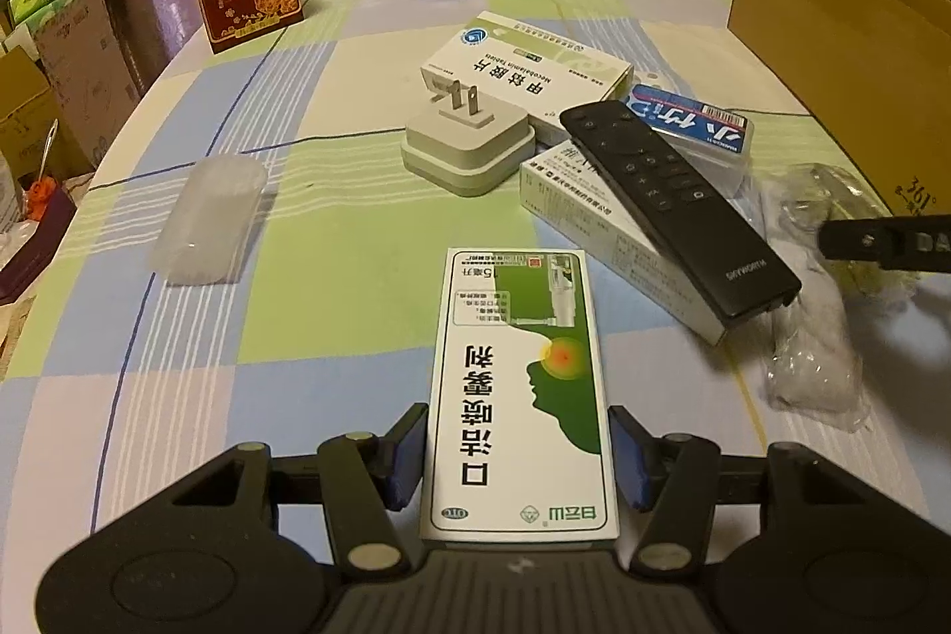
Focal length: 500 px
Which side of the white plug adapter, left or right from the camera's view, can a gripper come in from sideways with no risk of bumping the black remote?
Answer:
left
If this photo were printed on thin paper and held up to a light, would the black remote look to the right or left of the white plug adapter when seen from the front?
Answer:
right
If a loop walks image rows from top to bottom, which of the white plug adapter or the black remote does it hit last?
Answer:
the black remote
